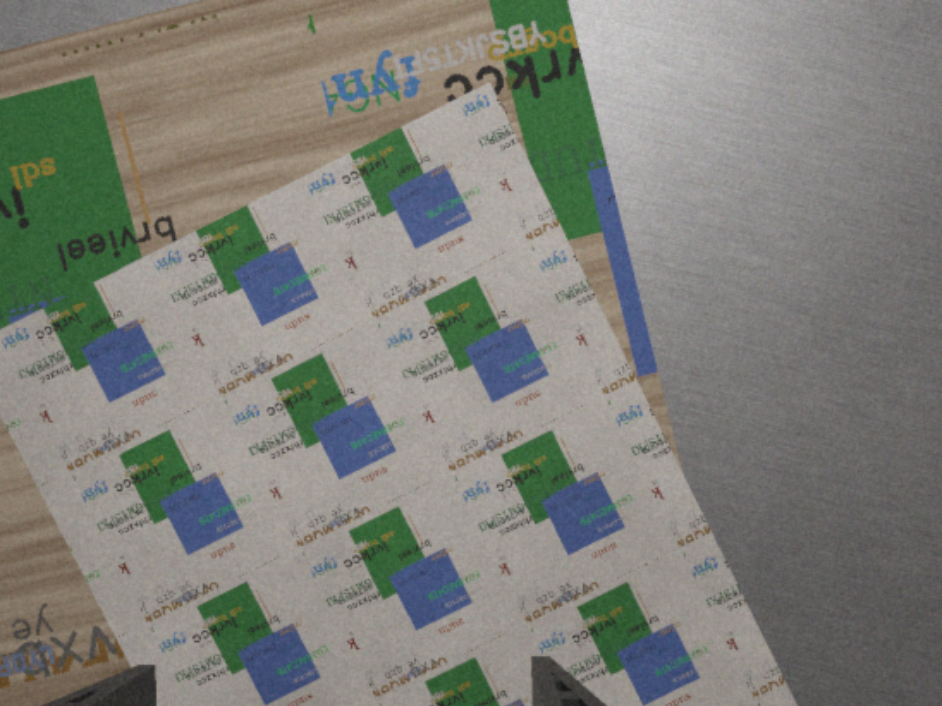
From fingertips to the sheet of paper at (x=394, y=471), what's the distance?
=> About 10.2 centimetres.
From fingertips to the point at (x=535, y=615), what's the distance?
=> About 10.8 centimetres.
